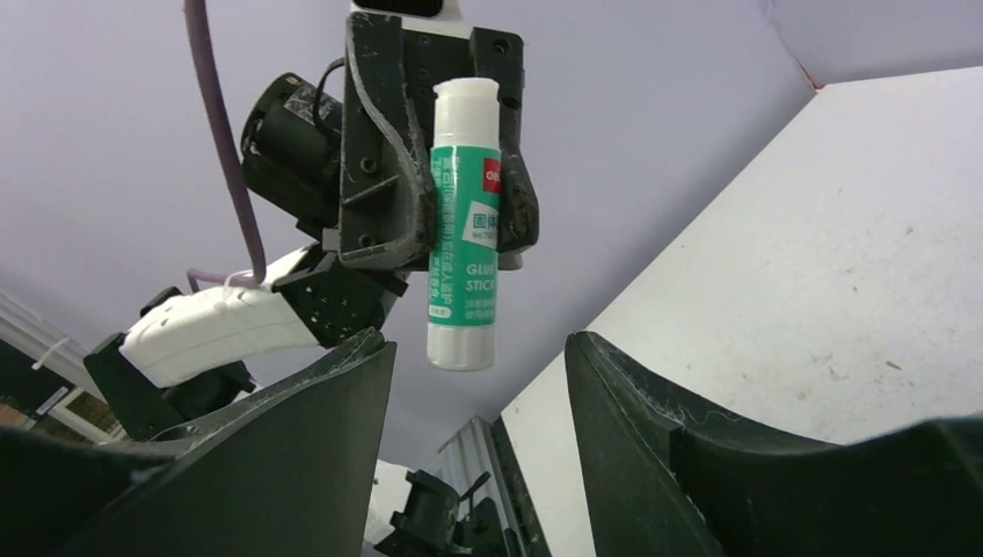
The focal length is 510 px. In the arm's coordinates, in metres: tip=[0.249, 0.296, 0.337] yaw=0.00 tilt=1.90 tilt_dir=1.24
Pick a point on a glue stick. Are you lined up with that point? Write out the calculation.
Glue stick: pixel (464, 221)
Spot straight below the gripper: below the picture
Gap right in the picture ~ 0.023 m
Gap up in the picture ~ 0.001 m
Picture right, in the arm's axes = (cos(yaw), sin(yaw)) = (cos(0.00), sin(0.00)) = (1.000, 0.000)
Picture up, in the arm's axes = (-sin(yaw), cos(yaw)) = (0.000, 1.000)
Move = gap right * picture right + gap up * picture up = 0.023 * (1.000, 0.000) + 0.001 * (0.000, 1.000) = (0.023, 0.001) m
Target = tip + move = (0.249, 0.296) + (0.023, 0.001) = (0.272, 0.297) m
Length of the move = sqrt(0.023**2 + 0.001**2) = 0.023 m
Lined up (within 0.02 m)? 0.023 >= 0.02, so no
